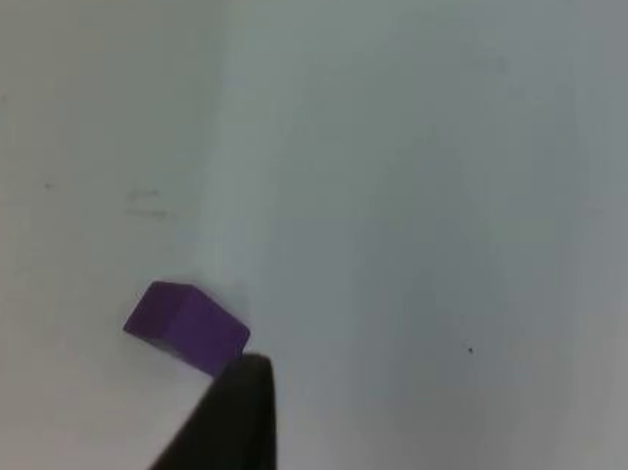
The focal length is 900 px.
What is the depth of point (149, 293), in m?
0.454
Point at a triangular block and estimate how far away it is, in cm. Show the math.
Location: (186, 326)
Edge pixels: (174, 356), (207, 294)
Size in the image = √((207 − 174)² + (356 − 294)²) = 70 px
Physical size ≈ 3.2 cm
Distance from the camera = focal length × physical size / size in the image = 900 × 3.2 / 70 = 41.1 cm
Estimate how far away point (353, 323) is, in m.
0.452
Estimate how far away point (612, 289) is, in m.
0.460
